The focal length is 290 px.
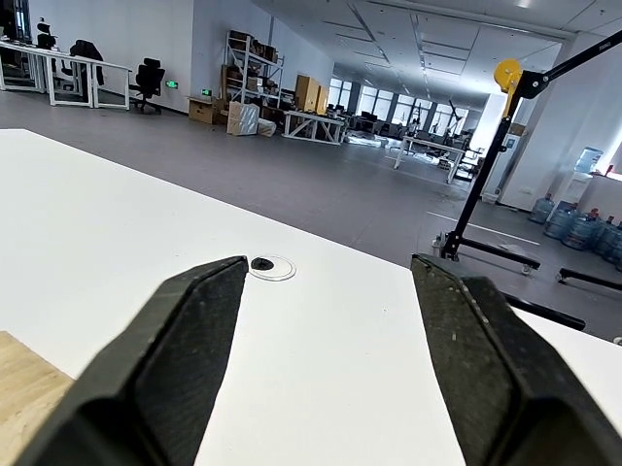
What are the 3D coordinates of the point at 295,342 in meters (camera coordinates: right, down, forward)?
(-0.023, 0.084, 0.262)

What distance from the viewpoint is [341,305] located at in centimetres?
32.5

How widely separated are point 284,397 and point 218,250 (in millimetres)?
221

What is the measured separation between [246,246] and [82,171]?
0.371 meters

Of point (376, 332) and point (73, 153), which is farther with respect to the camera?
point (73, 153)

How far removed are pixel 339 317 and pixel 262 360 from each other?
0.096 m

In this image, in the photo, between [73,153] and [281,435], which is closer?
[281,435]

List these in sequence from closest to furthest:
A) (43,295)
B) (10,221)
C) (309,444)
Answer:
(309,444) < (43,295) < (10,221)

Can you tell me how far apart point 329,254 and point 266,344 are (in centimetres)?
19.9

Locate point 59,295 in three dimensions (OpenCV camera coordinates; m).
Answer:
(-0.228, 0.042, 0.256)

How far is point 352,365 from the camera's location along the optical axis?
0.828 feet

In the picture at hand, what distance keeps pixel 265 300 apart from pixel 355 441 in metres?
0.154

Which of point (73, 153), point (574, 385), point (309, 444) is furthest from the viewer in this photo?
point (73, 153)

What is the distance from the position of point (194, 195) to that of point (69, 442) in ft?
1.770

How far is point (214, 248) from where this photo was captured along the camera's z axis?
379mm

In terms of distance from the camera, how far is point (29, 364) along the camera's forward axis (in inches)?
6.51

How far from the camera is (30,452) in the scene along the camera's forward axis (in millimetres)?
39

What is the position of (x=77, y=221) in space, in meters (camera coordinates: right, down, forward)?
(-0.308, -0.032, 0.371)

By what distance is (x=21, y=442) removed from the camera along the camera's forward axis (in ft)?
0.426

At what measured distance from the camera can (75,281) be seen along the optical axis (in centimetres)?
27.7

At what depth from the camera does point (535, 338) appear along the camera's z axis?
5.7cm

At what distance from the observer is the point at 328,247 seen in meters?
0.451
